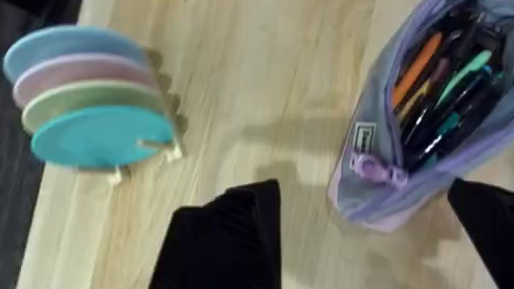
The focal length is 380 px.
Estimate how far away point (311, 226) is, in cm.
36.8
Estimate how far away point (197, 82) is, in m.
0.395
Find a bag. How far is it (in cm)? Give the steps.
Pixel: (378, 195)
Opposite edges: (382, 52), (502, 149)
Size in the image = √((502 − 382)² + (149 − 52)²) = 154 px
Physical size ≈ 10.9 cm
Distance from the camera = focal length × physical size ÷ size in the image = 380 × 10.9 ÷ 154 = 26.9 cm
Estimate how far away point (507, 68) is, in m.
0.309
